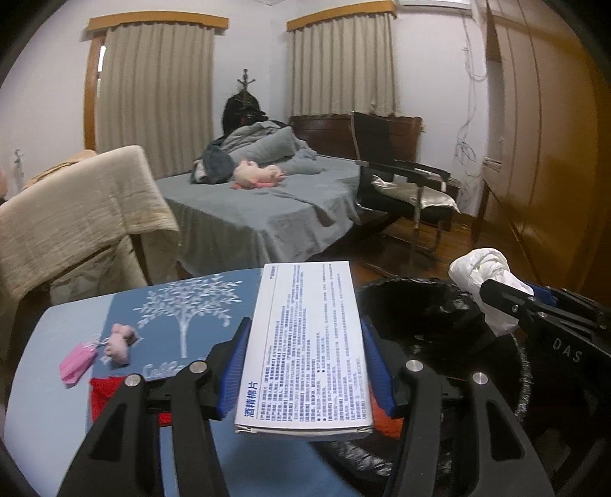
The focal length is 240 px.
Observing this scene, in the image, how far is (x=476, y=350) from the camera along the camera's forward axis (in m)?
0.29

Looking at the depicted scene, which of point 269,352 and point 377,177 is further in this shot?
point 377,177

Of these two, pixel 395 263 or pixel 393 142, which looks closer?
pixel 395 263

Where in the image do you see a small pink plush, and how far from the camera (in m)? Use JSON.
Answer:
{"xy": [120, 342], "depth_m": 0.241}

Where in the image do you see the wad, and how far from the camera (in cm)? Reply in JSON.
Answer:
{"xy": [473, 268], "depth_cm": 15.0}

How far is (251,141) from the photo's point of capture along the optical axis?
1564mm

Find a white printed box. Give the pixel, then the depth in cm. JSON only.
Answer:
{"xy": [306, 344], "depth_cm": 10.2}

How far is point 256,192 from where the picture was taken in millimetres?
1089

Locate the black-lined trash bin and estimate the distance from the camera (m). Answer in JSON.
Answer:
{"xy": [405, 313], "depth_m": 0.394}

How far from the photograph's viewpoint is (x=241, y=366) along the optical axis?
0.09 meters

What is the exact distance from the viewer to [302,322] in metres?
0.11

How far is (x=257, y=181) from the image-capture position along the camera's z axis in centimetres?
118.9

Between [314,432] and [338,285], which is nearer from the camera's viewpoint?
[314,432]

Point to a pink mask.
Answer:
(76, 363)

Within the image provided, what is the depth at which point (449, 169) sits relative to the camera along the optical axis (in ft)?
6.36

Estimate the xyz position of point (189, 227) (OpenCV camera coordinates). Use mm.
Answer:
(-647, -186, 1188)

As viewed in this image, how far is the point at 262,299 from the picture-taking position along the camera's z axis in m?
0.12

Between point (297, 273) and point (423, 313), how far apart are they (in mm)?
333

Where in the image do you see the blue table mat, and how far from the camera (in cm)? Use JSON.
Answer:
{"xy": [183, 302], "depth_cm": 36.7}

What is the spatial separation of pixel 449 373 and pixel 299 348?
37.1 centimetres

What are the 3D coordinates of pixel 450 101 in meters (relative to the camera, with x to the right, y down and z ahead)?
(1.460, -1.597, 1.610)

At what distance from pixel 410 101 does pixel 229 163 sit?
1.94 metres

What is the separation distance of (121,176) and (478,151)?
265.9 cm
